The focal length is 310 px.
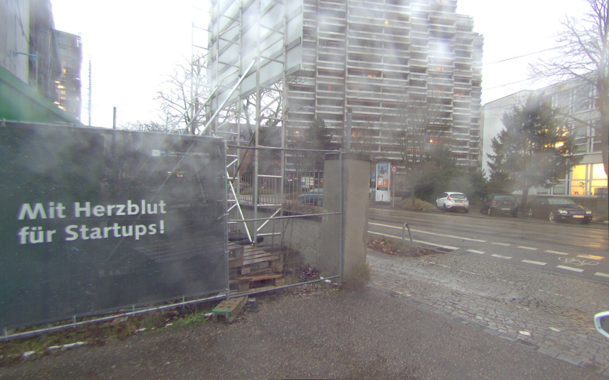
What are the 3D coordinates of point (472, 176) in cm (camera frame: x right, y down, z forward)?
(1636, -146, 3076)

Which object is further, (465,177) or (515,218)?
(465,177)

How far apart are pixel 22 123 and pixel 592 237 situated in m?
15.7

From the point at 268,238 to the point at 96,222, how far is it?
152 inches

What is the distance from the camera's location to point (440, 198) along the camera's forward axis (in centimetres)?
2465

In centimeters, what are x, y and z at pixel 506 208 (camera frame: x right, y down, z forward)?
(1293, 101, 2020)

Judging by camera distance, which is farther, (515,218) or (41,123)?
(515,218)

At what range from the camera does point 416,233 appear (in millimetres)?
11274

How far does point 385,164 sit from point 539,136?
11.9m

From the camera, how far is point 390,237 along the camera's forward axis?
32.8 feet

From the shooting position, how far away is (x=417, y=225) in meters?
13.2

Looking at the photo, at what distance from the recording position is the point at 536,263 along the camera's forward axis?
7369 mm

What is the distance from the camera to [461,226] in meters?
13.0

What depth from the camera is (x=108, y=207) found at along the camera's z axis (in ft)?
10.1

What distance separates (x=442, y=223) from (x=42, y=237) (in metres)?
14.0

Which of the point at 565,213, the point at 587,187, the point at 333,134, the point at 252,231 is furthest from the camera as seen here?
the point at 333,134

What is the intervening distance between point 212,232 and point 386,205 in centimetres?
2147

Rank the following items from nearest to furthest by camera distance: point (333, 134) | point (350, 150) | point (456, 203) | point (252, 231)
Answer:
point (252, 231) → point (456, 203) → point (350, 150) → point (333, 134)

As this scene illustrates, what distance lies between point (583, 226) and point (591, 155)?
58.6 feet

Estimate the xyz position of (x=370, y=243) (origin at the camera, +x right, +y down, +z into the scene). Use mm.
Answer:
(1773, 1370, 8725)

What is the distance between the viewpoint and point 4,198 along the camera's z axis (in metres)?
2.71

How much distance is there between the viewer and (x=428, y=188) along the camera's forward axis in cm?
3121
